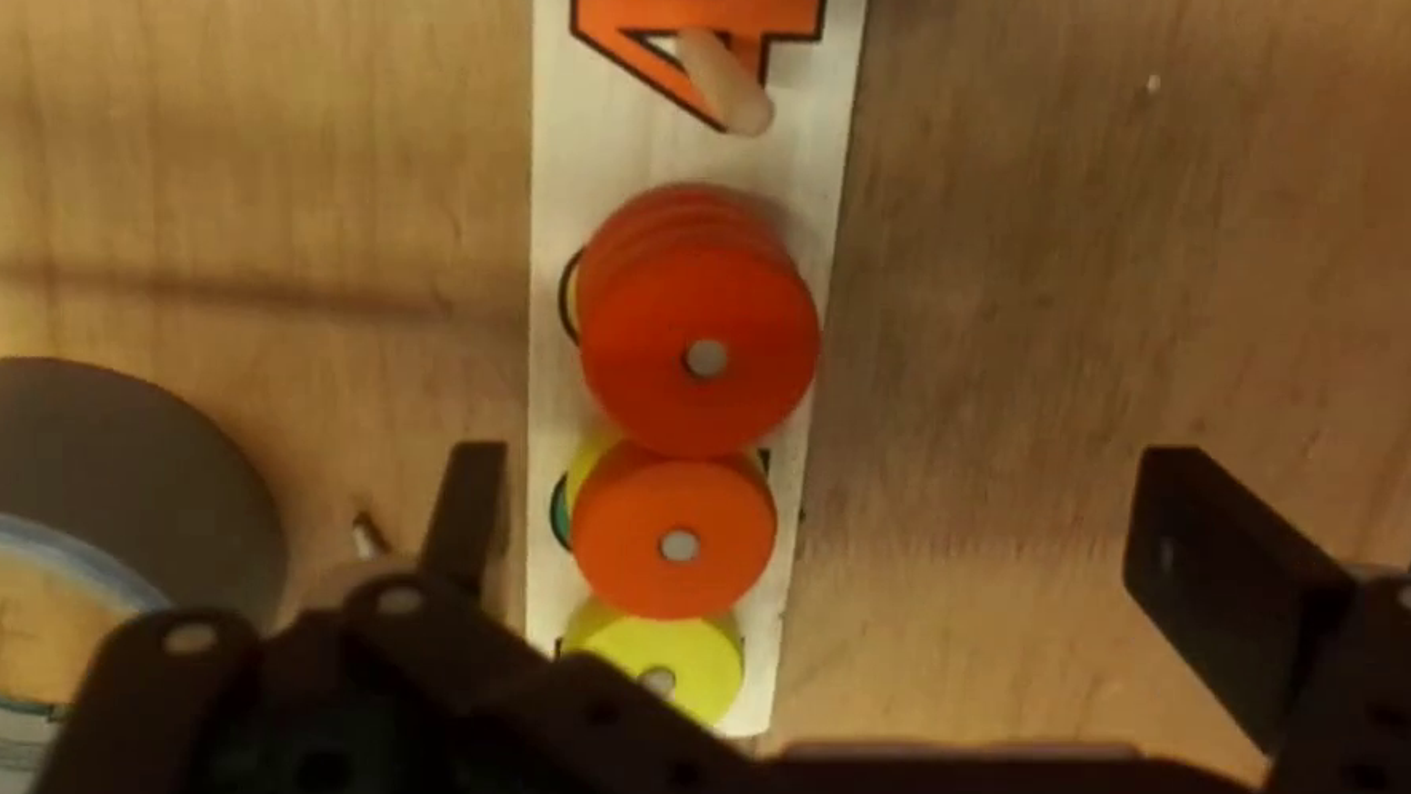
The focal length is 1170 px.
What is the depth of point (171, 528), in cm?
19.6
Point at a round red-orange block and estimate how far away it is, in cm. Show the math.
Position in the image: (672, 523)
Edge pixels: (571, 522), (771, 547)
Apparent size = √((771 - 571)² + (547 - 522)²) = 202 px
True size ≈ 3.6 cm
Distance from the camera = focal length · true size / apparent size = 1170 · 3.6 / 202 = 20.9 cm
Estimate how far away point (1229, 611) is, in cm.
13.6
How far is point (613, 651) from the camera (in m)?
0.229
